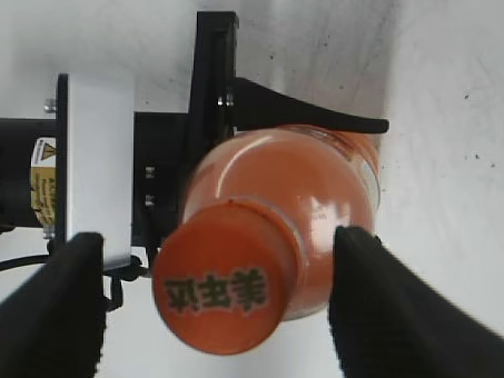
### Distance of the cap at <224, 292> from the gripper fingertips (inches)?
0.4

